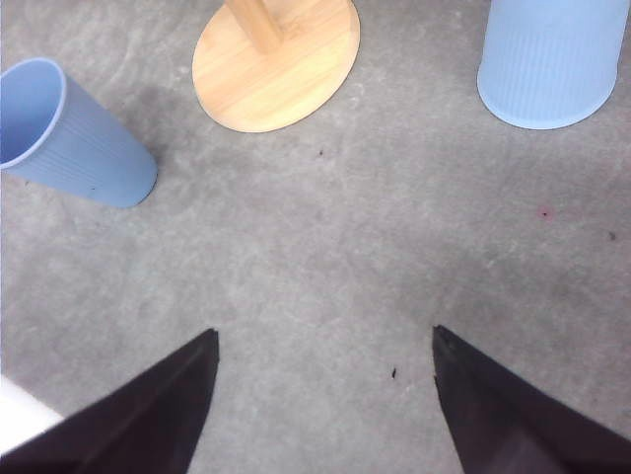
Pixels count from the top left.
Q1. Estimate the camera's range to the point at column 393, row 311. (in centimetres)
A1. 28.4

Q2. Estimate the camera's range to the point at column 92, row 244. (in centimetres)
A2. 38.3

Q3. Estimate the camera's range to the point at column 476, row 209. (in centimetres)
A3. 28.7

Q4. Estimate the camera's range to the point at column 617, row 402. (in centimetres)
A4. 23.2

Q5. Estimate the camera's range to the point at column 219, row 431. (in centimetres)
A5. 29.6

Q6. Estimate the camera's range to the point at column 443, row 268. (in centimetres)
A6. 28.2

